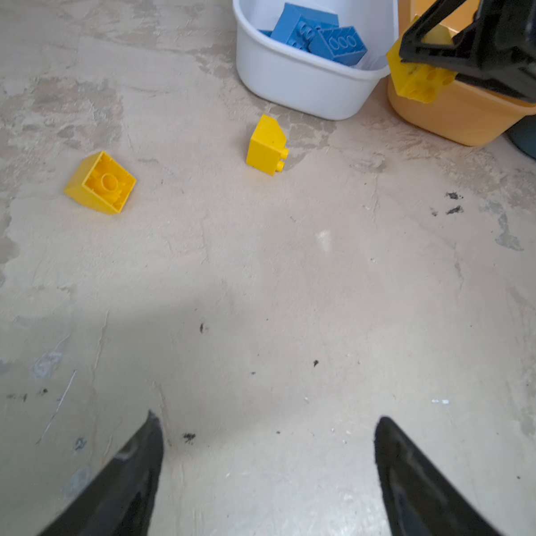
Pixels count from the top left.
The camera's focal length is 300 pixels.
| L/R offset from the fingertips to the light blue lego at <337, 43> | right by 7.8 centimeters |
| gripper move toward the white tub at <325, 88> | right by 5.8 centimeters, then up by 9.5 centimeters, then forward by 25.9 centimeters |
| TCP approach distance the light blue lego at <337, 43> | 31.7 centimeters |
